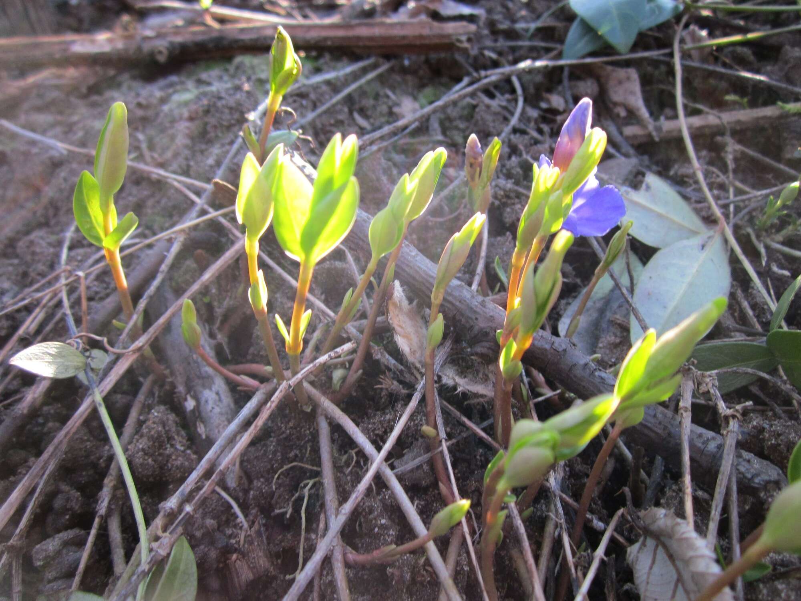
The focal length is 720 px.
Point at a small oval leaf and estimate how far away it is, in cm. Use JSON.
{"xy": [49, 359], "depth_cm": 18.9}
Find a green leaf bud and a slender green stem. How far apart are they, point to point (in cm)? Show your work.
Green leaf bud: at (112, 154), depth ≈ 17.7 cm
Slender green stem: at (433, 421), depth ≈ 18.4 cm
Gap across the image ≈ 10.4 cm
Depth gap = 18.4 - 17.7 = 0.7 cm
Total distance = √(gap across the image² + depth gap²) = √(10.4² + 0.7²) = 10.4 cm
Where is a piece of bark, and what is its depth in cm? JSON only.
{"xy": [572, 370], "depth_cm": 18.6}
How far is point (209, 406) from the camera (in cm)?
20.5
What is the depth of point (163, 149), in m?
0.284
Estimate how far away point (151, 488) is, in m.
0.196
